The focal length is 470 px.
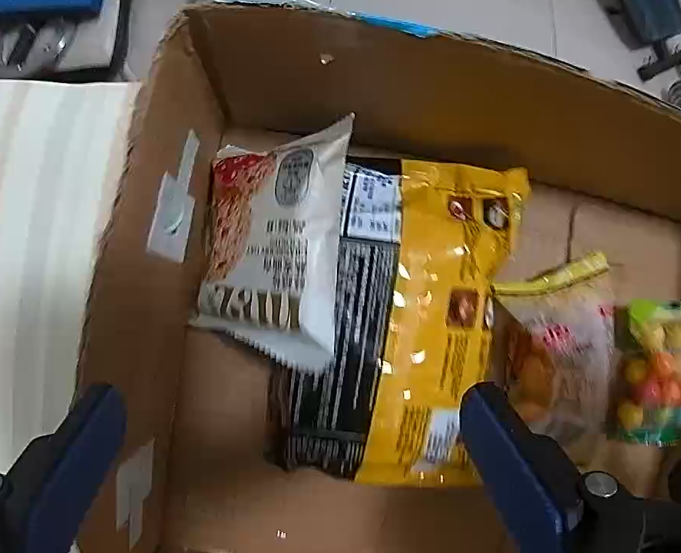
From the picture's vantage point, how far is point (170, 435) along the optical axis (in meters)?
0.222

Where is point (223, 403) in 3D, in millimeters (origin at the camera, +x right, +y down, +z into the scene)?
(-59, 66, 232)

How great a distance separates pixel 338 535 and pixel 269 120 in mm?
222

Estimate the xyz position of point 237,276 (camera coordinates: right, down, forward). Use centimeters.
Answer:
(-4.4, 0.0, 19.8)

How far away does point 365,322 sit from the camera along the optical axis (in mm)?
200

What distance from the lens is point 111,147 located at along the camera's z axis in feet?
0.780

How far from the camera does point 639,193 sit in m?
0.228

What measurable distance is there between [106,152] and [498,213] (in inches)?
8.37

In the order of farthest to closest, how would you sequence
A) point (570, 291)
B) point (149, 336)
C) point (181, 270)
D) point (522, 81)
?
point (570, 291) > point (181, 270) > point (149, 336) > point (522, 81)

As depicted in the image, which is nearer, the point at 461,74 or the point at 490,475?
the point at 490,475

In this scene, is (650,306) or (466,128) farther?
(650,306)

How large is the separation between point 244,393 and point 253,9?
0.586 ft

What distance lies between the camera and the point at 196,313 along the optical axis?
228mm

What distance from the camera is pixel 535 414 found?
210 mm

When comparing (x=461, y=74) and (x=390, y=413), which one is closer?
(x=461, y=74)

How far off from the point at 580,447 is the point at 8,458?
0.329 m

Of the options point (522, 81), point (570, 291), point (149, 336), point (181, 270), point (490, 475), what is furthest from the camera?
point (570, 291)

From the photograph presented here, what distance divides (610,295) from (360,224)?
0.151m

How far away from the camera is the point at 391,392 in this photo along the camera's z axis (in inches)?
7.99

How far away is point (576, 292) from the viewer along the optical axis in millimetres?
227

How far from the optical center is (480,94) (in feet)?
0.540

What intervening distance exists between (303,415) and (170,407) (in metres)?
0.069

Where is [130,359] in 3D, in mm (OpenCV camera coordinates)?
(-77, 31, 160)
